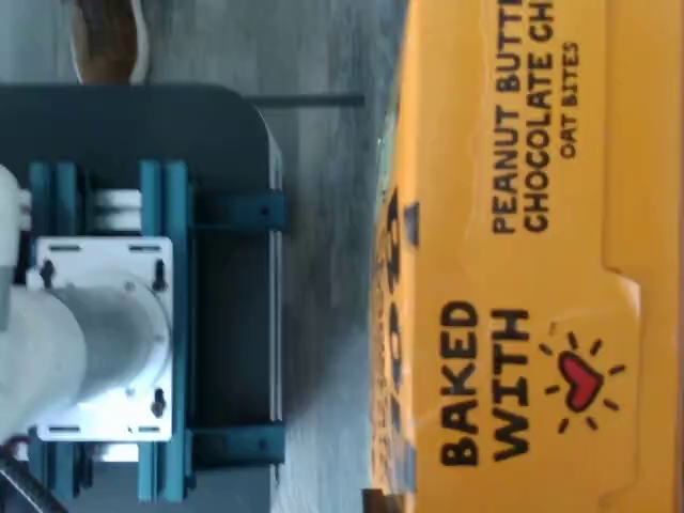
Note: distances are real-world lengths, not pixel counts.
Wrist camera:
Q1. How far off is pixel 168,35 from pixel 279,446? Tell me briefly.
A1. 704 mm or so.

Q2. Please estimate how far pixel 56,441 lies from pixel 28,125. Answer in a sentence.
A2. My estimate is 332 mm.

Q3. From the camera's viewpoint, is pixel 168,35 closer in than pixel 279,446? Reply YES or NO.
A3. NO

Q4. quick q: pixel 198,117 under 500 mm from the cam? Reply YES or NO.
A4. NO

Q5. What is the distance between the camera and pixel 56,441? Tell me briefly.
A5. Somewhere near 628 mm.

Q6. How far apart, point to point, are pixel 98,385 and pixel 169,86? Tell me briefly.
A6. Around 341 mm.

